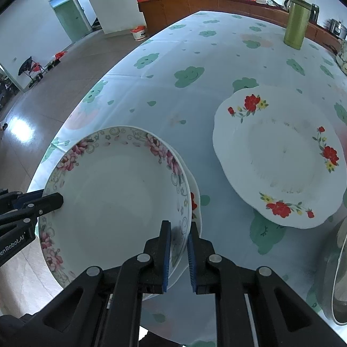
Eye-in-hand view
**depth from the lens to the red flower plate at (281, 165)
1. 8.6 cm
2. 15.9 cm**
2.

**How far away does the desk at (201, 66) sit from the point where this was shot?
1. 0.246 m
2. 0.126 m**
1.

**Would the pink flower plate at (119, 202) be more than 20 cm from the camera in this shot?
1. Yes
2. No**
2.

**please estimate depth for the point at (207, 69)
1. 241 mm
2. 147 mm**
1.

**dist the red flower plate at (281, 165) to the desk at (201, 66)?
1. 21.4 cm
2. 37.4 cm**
1.

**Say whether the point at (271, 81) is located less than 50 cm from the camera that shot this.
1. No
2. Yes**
2.

